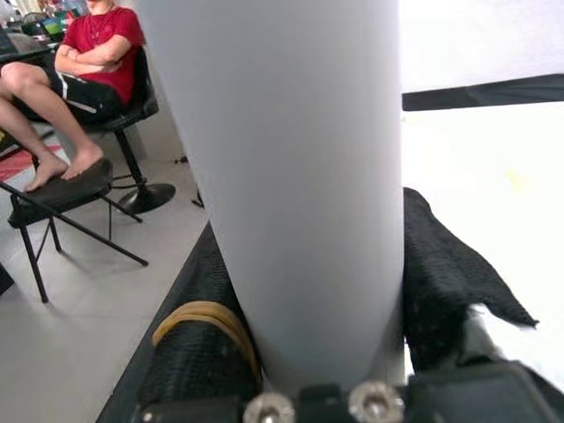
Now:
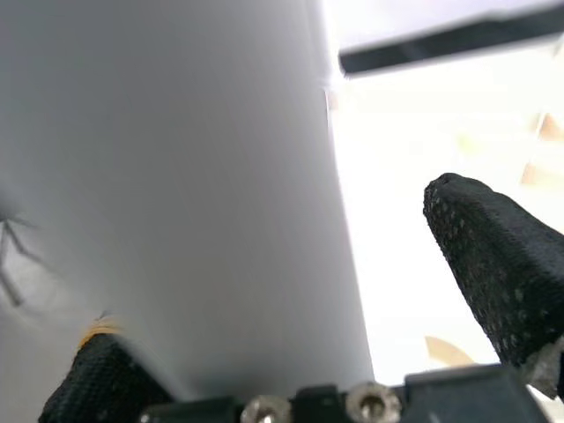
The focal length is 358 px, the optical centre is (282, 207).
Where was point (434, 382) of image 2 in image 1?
on the gripper
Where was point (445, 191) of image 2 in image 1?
on the gripper
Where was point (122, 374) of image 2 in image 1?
on the gripper
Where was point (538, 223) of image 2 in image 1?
on the gripper
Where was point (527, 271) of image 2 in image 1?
on the gripper
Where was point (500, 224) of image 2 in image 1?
on the gripper
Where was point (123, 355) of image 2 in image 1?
on the gripper
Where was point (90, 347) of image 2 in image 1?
on the gripper
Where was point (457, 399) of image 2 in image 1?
on the gripper
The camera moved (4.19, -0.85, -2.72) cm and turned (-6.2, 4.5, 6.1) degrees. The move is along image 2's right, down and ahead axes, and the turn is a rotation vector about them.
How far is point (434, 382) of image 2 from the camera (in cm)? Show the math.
In image 1: it moves with the camera, so can't triangulate
Estimated depth ≈ 5.4 cm
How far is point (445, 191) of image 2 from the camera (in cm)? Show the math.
In image 1: it moves with the camera, so can't triangulate
Estimated depth ≈ 8.2 cm
